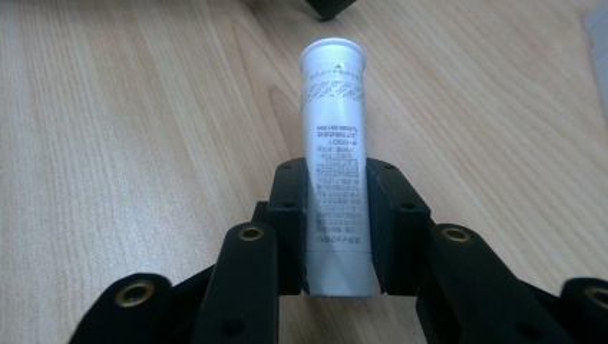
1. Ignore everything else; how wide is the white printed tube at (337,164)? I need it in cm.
About 2 centimeters, judging by the image.
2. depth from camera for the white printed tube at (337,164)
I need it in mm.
I'd say 95 millimeters.
